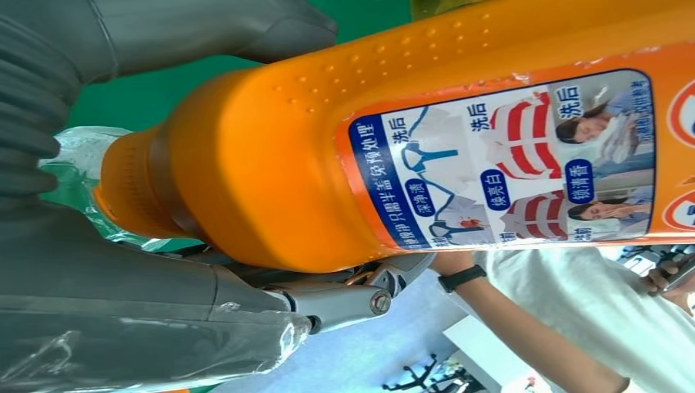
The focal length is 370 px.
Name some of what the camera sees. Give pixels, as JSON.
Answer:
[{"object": "bottle", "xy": [426, 155]}]

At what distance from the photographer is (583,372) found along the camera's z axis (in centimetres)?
47.1

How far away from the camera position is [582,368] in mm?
474
